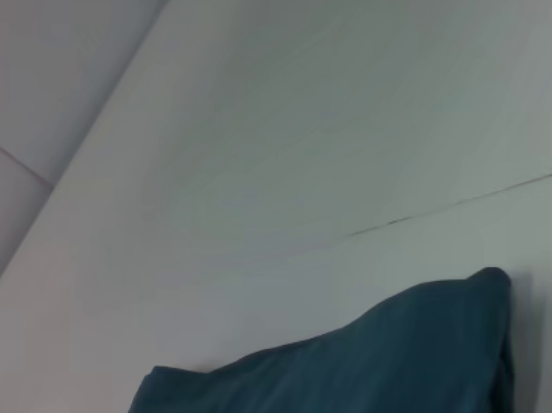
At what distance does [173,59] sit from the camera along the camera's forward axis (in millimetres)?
1021

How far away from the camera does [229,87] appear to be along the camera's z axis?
0.825m

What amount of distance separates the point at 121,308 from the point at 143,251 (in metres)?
0.060

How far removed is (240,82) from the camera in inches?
32.04

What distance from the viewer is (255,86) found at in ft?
2.549

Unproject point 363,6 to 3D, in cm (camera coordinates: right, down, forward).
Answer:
(7.6, -17.6, 71.8)

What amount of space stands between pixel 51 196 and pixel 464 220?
688 millimetres

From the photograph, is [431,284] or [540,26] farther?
[540,26]

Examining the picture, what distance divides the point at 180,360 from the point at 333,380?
16.6 cm

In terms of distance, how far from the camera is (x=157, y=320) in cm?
62.3

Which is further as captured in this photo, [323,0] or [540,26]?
[323,0]

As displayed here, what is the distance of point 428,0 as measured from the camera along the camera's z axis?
2.084ft

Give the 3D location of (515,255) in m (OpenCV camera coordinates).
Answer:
(0.117, 0.024, 0.399)

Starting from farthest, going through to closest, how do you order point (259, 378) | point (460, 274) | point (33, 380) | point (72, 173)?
point (72, 173)
point (33, 380)
point (259, 378)
point (460, 274)

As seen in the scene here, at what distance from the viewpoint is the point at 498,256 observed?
40.7cm

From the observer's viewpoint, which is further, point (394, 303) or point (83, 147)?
point (83, 147)

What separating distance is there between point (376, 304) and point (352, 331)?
0.064ft

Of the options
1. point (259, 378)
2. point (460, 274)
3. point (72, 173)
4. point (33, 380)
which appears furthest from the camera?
point (72, 173)

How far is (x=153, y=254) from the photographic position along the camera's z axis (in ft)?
2.314

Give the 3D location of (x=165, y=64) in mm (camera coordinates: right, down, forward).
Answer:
(-136, -176, 1033)

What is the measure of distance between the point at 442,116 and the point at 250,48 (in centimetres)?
37.5

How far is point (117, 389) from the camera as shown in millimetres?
603

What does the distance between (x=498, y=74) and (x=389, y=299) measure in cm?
16.7
